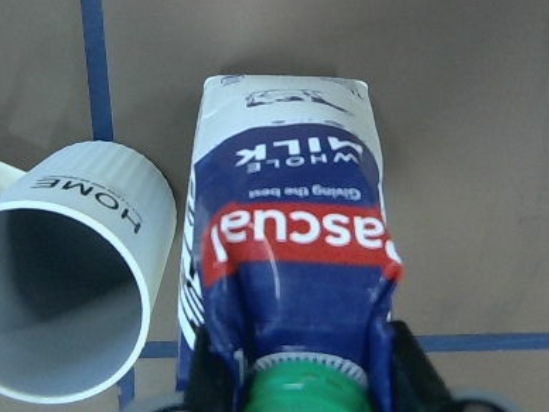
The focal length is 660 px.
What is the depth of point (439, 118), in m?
0.317
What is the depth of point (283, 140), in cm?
18.1
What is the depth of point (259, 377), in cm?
13.6
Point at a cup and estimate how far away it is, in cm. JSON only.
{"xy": [43, 282], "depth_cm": 31.5}
